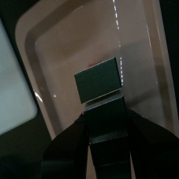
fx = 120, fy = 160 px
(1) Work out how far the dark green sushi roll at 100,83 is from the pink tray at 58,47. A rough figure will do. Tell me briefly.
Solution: About 10 centimetres, straight-line.
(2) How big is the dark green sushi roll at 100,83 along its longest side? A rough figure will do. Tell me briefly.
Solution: Best guess, 3 centimetres.
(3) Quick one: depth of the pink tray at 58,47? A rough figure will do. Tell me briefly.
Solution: Close to 16 centimetres.
